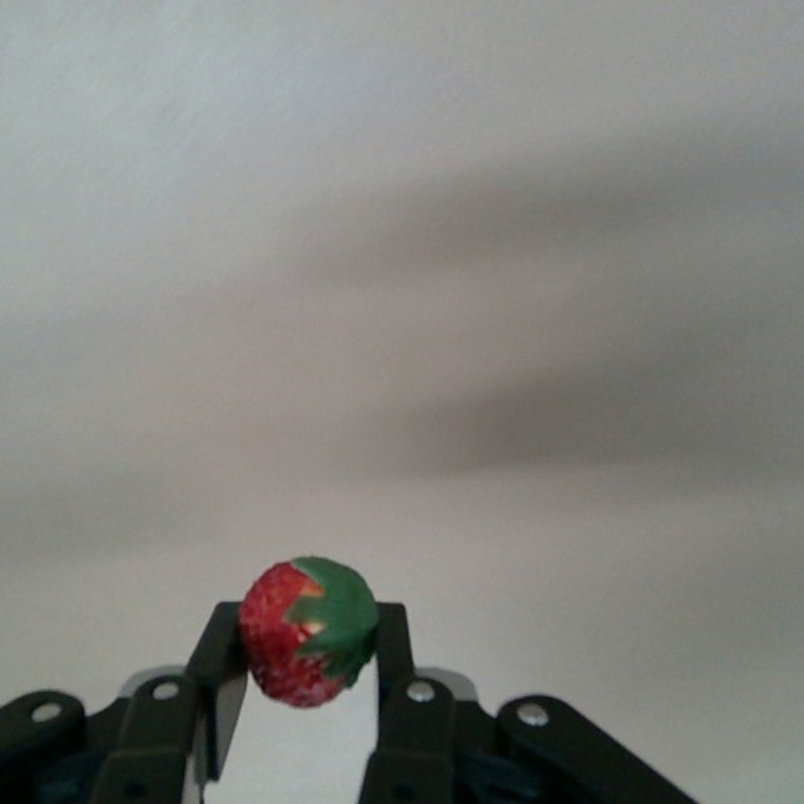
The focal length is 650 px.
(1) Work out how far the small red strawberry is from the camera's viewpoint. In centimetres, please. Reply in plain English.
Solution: 13.6 cm or so.
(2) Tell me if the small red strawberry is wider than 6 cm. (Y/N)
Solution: N
